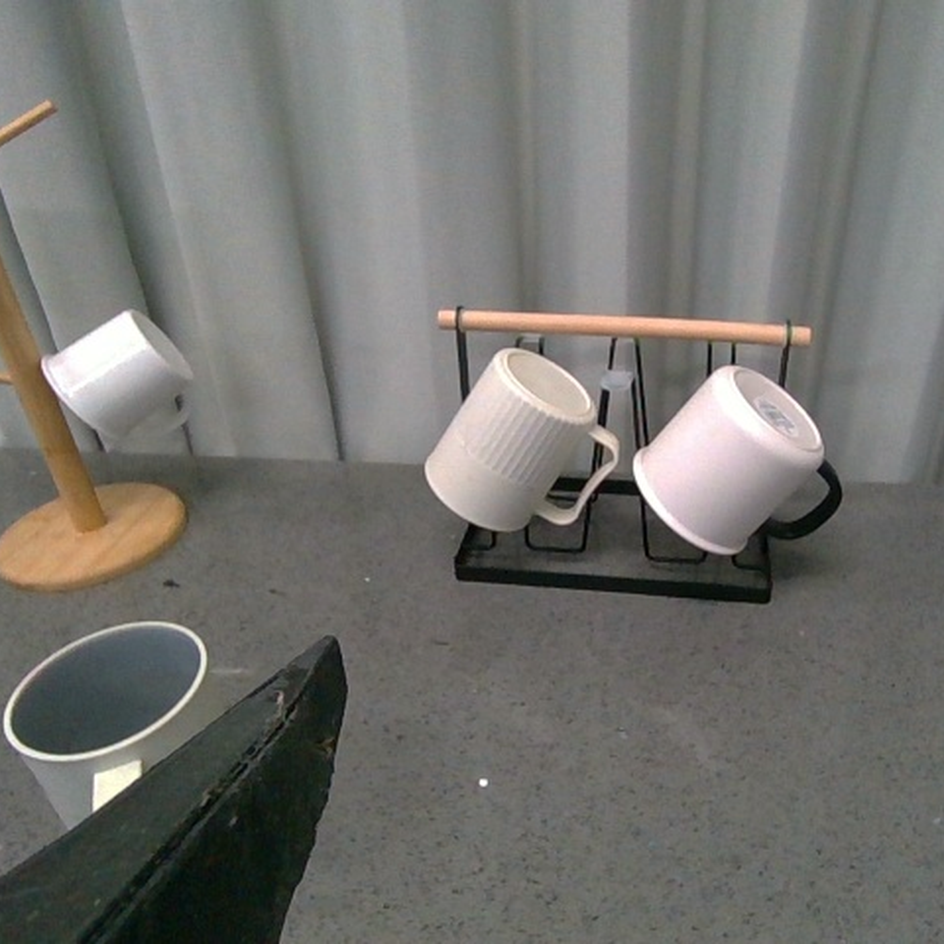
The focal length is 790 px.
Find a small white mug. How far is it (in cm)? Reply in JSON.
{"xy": [117, 699], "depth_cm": 37.1}
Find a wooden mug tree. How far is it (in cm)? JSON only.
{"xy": [89, 535], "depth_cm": 59.4}
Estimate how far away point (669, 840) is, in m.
0.385
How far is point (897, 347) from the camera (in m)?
0.638
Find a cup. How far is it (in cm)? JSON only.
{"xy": [522, 423], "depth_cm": 47.4}
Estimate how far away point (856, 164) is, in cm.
59.1
